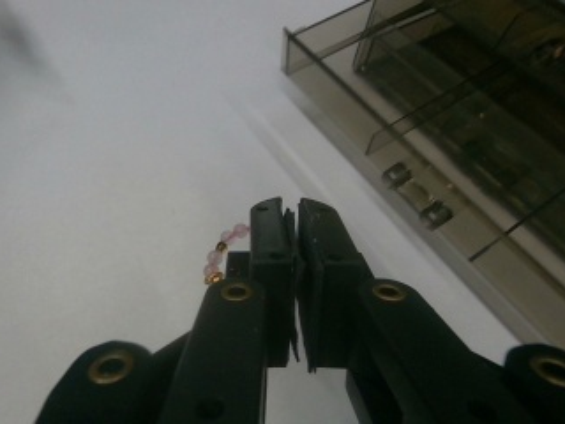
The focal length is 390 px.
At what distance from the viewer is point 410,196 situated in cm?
18.3

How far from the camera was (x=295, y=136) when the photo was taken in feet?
0.829

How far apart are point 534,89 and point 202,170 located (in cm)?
17.7

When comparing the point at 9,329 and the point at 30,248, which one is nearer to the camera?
the point at 9,329

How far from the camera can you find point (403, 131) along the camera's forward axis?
0.865 ft

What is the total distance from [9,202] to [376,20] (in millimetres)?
246

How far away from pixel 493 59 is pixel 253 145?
0.454 feet

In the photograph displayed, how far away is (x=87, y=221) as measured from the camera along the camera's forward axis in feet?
0.677

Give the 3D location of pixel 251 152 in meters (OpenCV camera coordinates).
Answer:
(-0.020, -0.037, 0.242)

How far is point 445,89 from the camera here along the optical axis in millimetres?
234

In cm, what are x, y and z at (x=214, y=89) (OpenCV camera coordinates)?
(-4.8, -8.7, 26.8)

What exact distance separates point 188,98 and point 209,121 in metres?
0.026

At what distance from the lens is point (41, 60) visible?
0.266 m

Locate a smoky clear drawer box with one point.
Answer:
(498,133)

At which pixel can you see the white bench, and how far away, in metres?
[57,265], 0.192 metres

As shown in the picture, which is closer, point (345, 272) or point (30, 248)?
point (345, 272)

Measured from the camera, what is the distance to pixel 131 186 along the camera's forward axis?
22.1cm

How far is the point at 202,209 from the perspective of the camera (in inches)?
8.57

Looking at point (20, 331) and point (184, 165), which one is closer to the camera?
point (20, 331)
